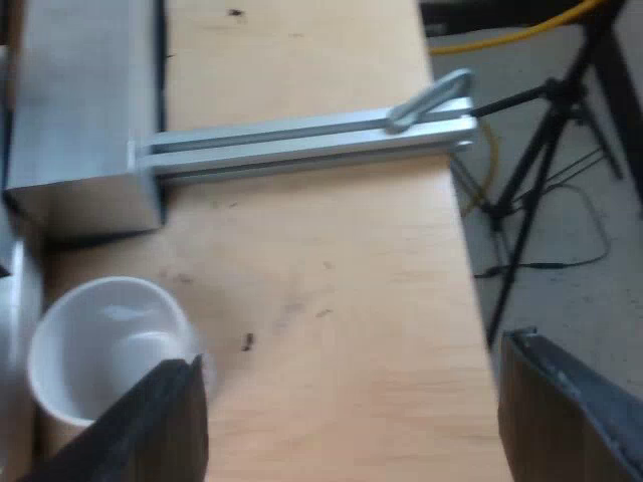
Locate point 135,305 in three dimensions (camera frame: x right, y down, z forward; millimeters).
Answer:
(-117, 32, 369)

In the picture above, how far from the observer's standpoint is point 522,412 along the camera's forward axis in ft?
0.346

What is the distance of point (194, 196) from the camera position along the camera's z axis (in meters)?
0.470

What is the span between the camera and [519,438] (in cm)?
10.8

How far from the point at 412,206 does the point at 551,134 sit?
23.18 inches

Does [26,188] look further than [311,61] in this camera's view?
No

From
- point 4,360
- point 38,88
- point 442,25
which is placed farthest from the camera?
point 442,25

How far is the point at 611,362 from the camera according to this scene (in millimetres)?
1216

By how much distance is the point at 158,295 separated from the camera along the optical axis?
1.120ft

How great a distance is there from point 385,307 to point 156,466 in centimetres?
35.5

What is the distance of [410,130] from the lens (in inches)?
18.18

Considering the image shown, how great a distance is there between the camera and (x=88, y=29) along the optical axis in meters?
0.432

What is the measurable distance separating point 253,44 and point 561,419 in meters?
0.494

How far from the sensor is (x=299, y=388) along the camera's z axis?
16.23 inches

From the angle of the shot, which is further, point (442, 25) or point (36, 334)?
point (442, 25)

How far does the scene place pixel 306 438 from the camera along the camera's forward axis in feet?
1.309

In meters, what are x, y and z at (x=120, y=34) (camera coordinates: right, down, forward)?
(-0.146, -0.151, 0.430)

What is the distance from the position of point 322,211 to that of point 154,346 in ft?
0.511

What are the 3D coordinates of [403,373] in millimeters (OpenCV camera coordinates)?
(49, 82, 417)

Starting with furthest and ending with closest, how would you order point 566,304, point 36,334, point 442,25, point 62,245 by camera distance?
point 442,25, point 566,304, point 62,245, point 36,334

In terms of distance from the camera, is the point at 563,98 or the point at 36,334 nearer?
the point at 36,334

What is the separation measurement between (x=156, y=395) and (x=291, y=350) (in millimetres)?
331

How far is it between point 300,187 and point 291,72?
11.1 cm
